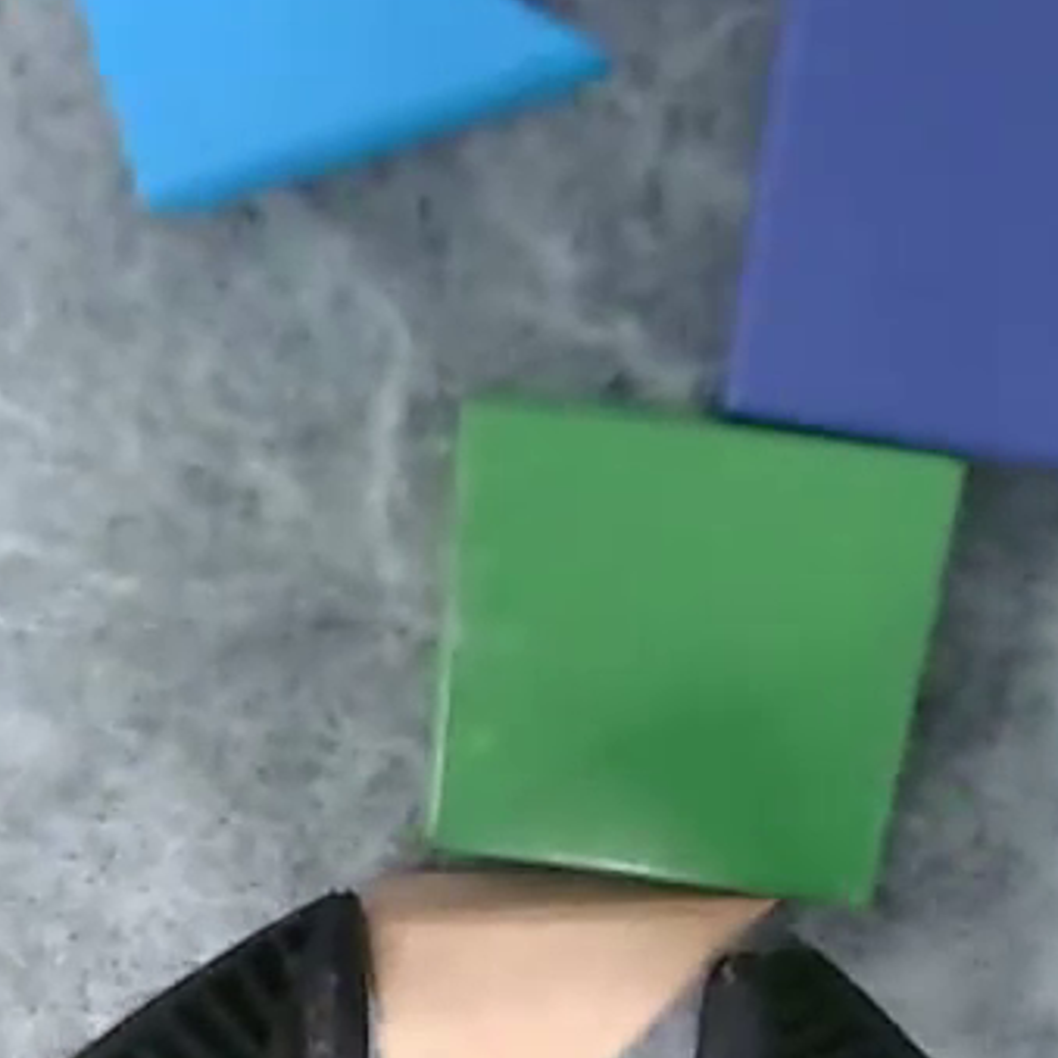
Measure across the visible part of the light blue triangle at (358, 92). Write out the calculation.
True size ≈ 3.1 cm
Edge pixels: (107, 92), (560, 92)
Size in pixels = 560 − 107 = 453 px
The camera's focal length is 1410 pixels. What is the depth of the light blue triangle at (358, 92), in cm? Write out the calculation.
Distance from the camera = focal length × true size / size in pixels = 1410 × 3.1 / 453 = 9.6 cm
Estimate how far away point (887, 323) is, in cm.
9.6
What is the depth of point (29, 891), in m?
0.135
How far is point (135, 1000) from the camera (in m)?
0.136
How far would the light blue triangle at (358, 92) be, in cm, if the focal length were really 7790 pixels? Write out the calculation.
Distance from the camera = focal length × true size / size in pixels = 7790 × 3.1 / 453 = 53.3 cm
